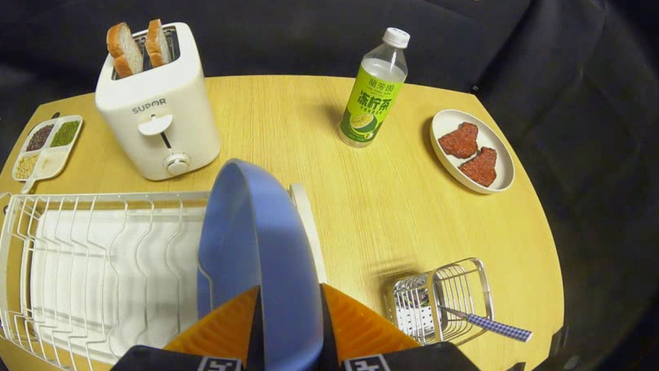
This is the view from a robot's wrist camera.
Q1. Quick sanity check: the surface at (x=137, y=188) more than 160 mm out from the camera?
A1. yes

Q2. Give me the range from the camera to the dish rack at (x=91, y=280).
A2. About 20.5 cm.

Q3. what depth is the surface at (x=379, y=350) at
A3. Looks like 7.6 cm.

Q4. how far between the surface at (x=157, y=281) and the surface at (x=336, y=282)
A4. Around 20.7 cm.

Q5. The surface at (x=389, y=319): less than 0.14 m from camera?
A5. no

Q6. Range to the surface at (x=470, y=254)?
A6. It's about 34.5 cm away.

